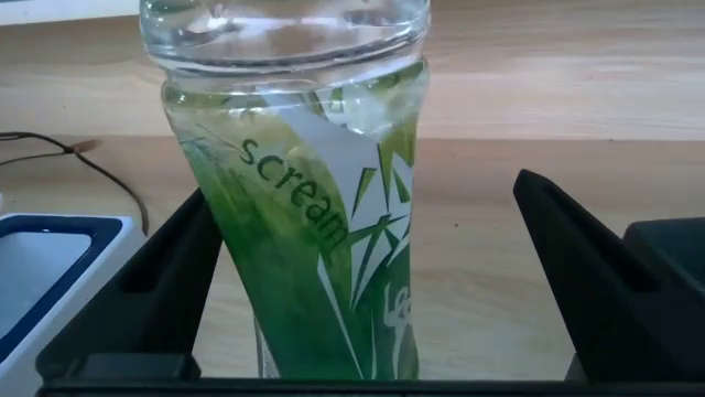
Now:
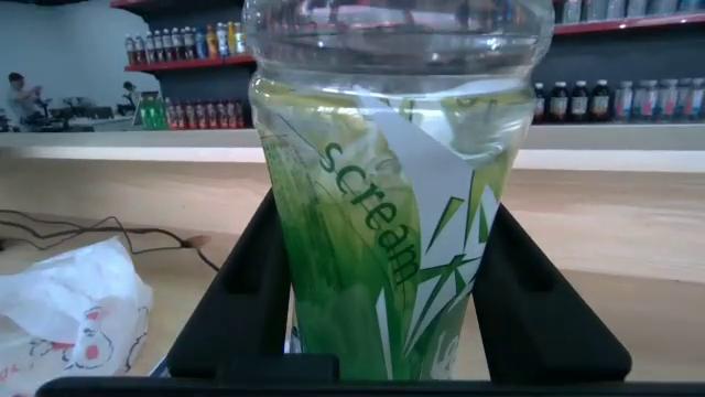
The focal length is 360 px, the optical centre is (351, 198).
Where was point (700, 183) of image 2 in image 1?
[648, 19]
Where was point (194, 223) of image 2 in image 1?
[80, 126]
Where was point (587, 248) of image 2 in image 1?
[524, 112]
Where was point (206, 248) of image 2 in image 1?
[95, 152]
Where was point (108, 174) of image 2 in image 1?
out of view
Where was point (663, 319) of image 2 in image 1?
[596, 176]
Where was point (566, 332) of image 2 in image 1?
on the gripper
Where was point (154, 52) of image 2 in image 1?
out of view
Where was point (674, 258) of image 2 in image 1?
[612, 115]
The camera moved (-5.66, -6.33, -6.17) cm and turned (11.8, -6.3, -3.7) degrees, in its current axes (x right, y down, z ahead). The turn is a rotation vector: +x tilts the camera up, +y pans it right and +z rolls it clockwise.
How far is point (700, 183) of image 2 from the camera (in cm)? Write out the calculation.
Same point in image 1: (648, 19)
Lens distortion: small
With the camera's turn undone = (648, 19) rotated by (-11.8, 6.3, 3.7) degrees = (704, 112)
Shift in y = 112 - 183 = -71 px
Pixels from centre = 112 - 198 = -86 px
Depth = (focal length * move down - pixels from centre * move ahead) / shift = (360 * (-6.33) - (-86) * (-6.17)) / (-71) = (-2278.8 - 530.62) / (-71) = -2809.42 / (-71) = 39.6 cm
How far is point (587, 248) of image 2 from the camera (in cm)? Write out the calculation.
Same point in image 1: (524, 112)
Lens distortion: small
With the camera's turn undone = (524, 112) rotated by (-11.8, 6.3, 3.7) degrees = (574, 198)
Shift in y = 198 - 248 = -50 px
Pixels from centre = 198 - 198 = 0 px
Depth = (focal length * move down - pixels from centre * move ahead) / shift = (360 * (-6.33) - 0 * (-6.17)) / (-50) = (-2278.8 - 0) / (-50) = -2278.8 / (-50) = 45.6 cm
